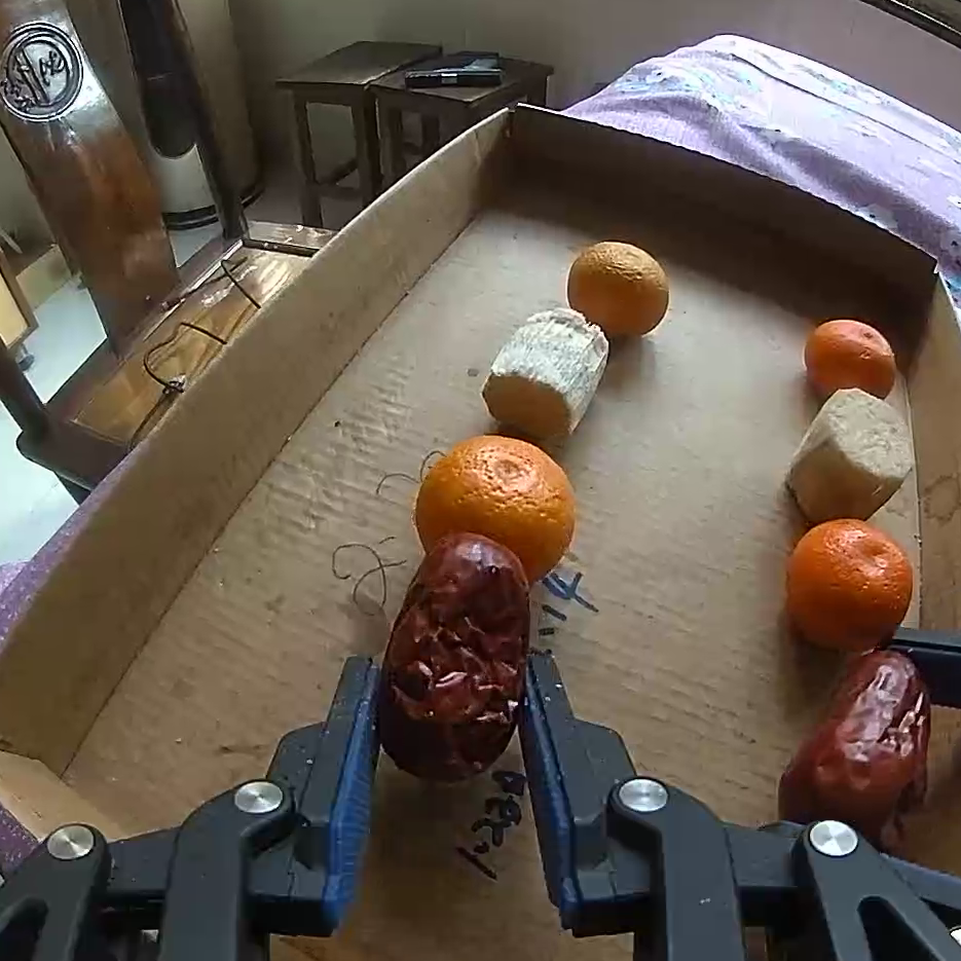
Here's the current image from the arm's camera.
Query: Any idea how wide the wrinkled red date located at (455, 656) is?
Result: 2.5 cm
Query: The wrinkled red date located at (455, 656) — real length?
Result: 4.5 cm
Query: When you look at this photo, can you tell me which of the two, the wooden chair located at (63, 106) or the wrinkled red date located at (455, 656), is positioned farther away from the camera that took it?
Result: the wooden chair
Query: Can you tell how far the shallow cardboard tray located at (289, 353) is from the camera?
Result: 16.7 cm
